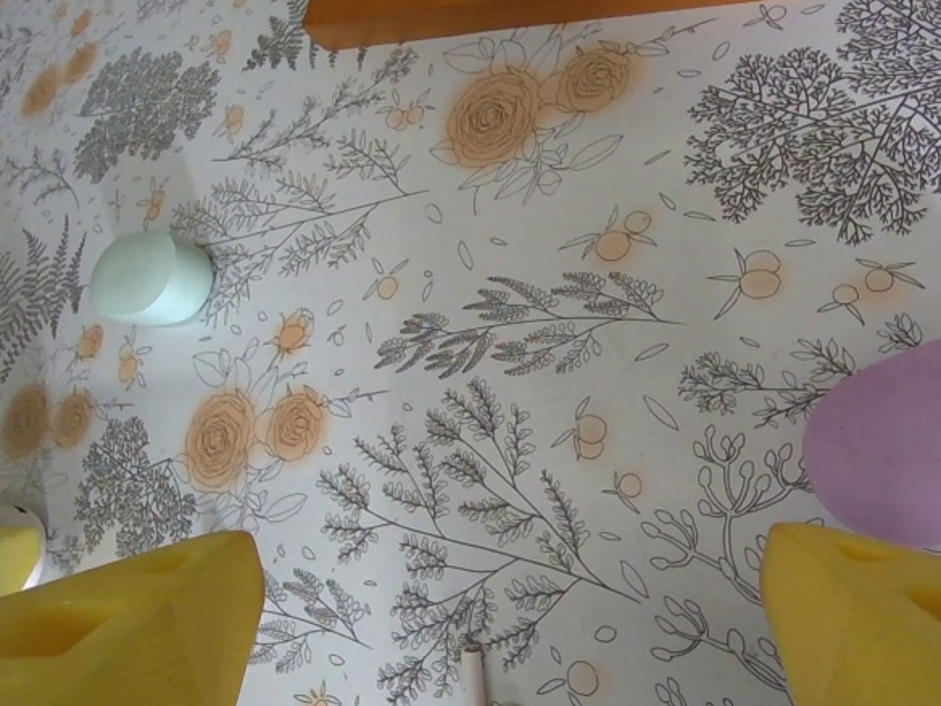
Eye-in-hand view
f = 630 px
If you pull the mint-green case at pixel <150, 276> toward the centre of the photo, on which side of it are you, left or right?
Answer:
right
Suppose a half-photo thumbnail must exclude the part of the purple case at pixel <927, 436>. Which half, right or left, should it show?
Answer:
left
